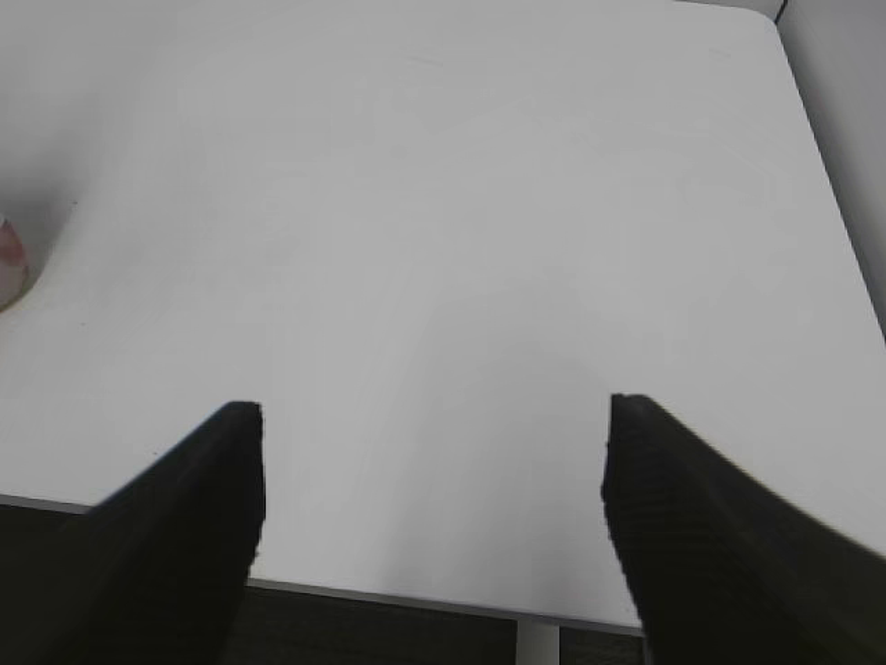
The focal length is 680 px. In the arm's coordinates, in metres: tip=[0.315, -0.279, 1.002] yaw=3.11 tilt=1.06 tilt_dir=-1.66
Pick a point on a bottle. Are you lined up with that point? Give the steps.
Bottle: pixel (14, 262)
Spot straight below the gripper: below the image
Gap right in the image ≈ -0.222 m
Gap up in the image ≈ 0.212 m
Image right, in the arm's axes = (cos(yaw), sin(yaw)) = (cos(3.11), sin(3.11)) = (-1.000, 0.032)
Image up, in the arm's axes = (-sin(yaw), cos(yaw)) = (-0.032, -1.000)
Move = gap right × image right + gap up × image up = -0.222 × (-1.000, 0.032) + 0.212 × (-0.032, -1.000) = (0.215, -0.219) m
Target = tip + move = (0.315, -0.279) + (0.215, -0.219) = (0.530, -0.498) m
Length of the move = √(0.215² + (-0.219)²) = 0.307 m
Lined up (within 0.02 m)? 0.307 ≥ 0.02, so no
